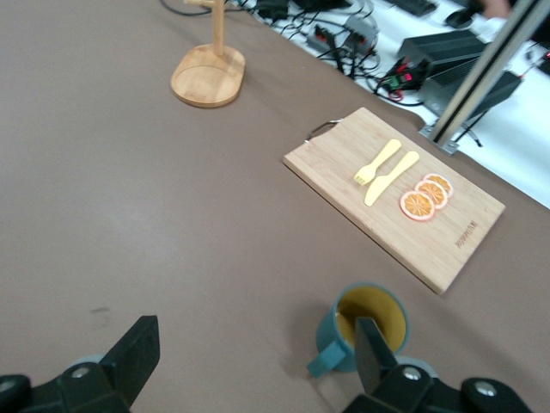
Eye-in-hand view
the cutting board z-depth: 514 mm.
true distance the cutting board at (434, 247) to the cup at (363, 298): 193 mm.
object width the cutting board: 323 mm.
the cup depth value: 391 mm.
